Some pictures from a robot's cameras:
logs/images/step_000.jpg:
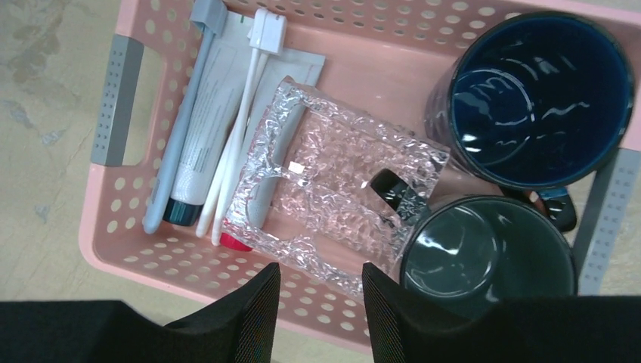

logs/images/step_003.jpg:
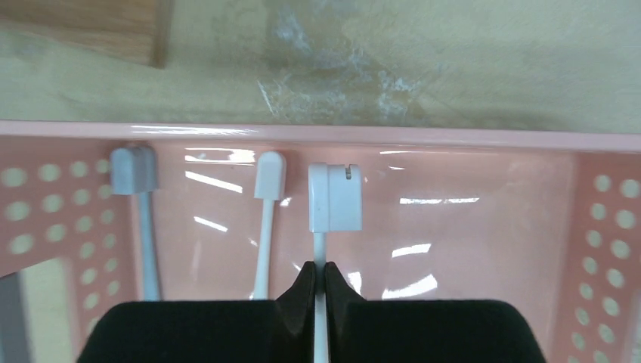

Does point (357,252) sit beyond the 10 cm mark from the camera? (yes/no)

Yes.

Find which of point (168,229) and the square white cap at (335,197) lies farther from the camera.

Point (168,229).

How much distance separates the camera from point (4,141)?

13.1 cm.

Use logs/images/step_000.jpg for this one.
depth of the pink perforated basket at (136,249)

22.9 cm.

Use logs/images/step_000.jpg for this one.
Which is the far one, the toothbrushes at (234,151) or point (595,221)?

The toothbrushes at (234,151).

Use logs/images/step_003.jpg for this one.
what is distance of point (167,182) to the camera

20.3 cm.

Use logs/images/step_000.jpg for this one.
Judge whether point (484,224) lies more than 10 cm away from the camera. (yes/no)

Yes.

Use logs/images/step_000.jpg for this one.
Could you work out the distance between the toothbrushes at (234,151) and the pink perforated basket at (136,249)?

9.8 cm.

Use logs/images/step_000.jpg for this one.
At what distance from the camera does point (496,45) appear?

18.2 cm.

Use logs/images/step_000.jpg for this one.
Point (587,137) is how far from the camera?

17.7 cm.

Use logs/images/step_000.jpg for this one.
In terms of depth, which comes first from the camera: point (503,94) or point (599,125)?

Point (599,125).

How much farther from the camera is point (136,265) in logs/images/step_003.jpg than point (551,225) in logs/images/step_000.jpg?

4.4 cm.

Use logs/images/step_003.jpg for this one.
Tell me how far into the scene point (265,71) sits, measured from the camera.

19.1 cm.

